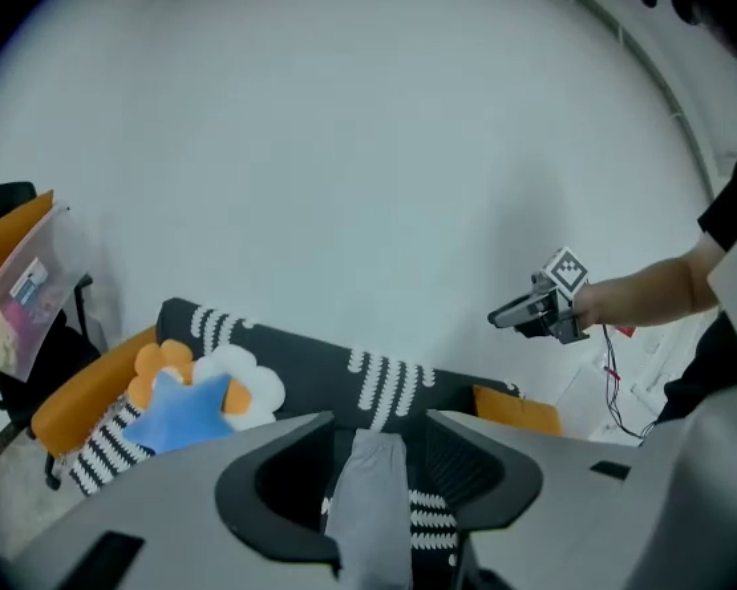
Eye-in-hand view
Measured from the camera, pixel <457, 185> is 51.9cm away.
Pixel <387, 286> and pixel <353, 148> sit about 41.3cm from each other.
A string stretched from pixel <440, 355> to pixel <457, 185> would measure 56.4cm.
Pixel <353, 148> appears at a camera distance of 50.2cm.
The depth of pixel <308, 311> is 64.4cm.
